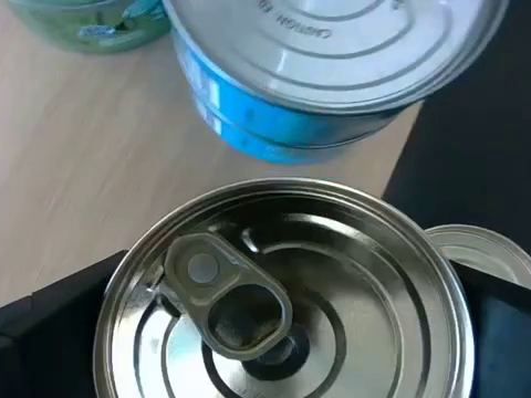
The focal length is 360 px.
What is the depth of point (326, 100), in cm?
8.3
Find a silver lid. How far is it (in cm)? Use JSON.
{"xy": [471, 244], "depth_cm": 14.5}
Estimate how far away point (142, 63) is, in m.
0.14
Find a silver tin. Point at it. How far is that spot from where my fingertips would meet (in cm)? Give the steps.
Where the fingertips would meet: at (275, 265), depth ≈ 11.0 cm
Silver tin: at (377, 342), depth ≈ 8.0 cm
Forward = object depth − fingertip depth = 8.0 − 11.0 = -3.0 cm
Right of the fingertips ≈ 2.0 cm
Down from the fingertips ≈ 1.2 cm
Straight-line distance = √(forward² + right² + down²) = √((-3.0)² + 2.0² + 1.2²) = 3.8 cm
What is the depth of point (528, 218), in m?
0.19
